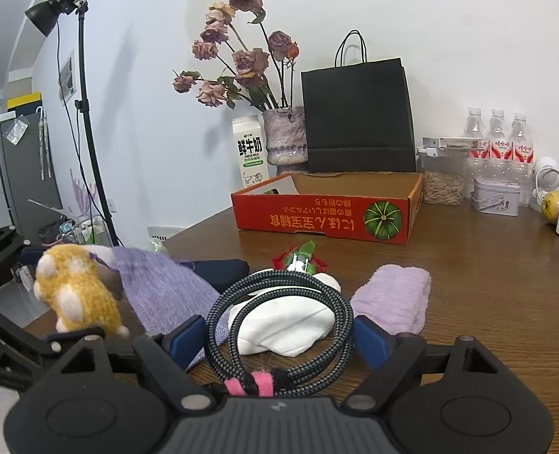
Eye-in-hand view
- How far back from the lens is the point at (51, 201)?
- Approx. 77.8 inches.
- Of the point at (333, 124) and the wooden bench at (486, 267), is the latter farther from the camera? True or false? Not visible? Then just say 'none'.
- False.
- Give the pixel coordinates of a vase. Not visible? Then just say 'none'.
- (285, 135)
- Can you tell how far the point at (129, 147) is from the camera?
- Approx. 48.2 inches.
